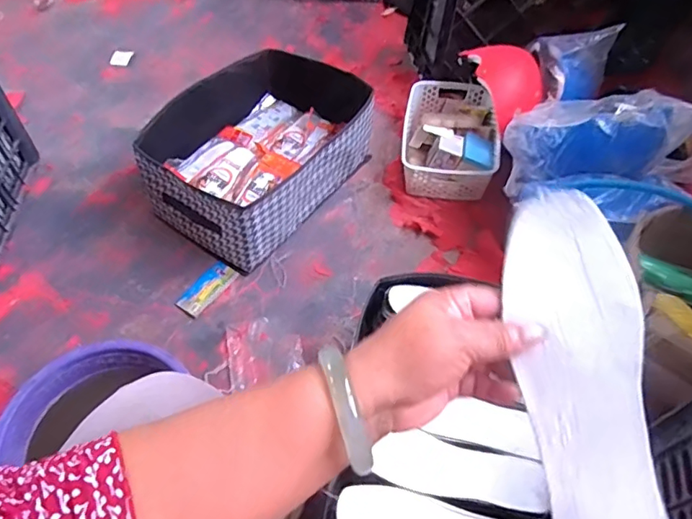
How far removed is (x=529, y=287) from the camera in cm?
33.1

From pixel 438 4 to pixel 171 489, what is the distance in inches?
48.05

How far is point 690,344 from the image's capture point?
0.635m

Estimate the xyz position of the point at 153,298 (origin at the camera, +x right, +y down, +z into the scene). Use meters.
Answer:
(-0.369, 0.075, 0.968)

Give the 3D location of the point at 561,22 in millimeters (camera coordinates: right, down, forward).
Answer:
(504, -557, 1271)

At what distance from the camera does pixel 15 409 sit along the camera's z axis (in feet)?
2.429

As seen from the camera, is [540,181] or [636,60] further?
[636,60]

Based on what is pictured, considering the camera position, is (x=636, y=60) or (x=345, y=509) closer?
(x=345, y=509)

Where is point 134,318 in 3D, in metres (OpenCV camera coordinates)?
(-0.393, 0.110, 0.936)

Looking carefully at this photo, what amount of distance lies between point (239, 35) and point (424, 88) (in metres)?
0.630

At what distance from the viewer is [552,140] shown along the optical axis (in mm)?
888

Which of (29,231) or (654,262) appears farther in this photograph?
(29,231)

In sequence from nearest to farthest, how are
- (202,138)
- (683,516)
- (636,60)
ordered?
(683,516) → (202,138) → (636,60)

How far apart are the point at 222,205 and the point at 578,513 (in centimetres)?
71.2

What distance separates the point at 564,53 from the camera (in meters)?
1.117

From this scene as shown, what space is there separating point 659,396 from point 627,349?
435 millimetres

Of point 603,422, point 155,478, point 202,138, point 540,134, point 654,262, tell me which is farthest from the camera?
point 202,138

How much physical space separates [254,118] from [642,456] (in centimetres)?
105.5

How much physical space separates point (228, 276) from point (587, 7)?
1.034 m

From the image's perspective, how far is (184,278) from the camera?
0.984m

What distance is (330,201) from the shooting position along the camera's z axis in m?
1.104

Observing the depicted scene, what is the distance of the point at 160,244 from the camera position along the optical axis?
104.0 cm

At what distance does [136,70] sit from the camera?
1.380 m
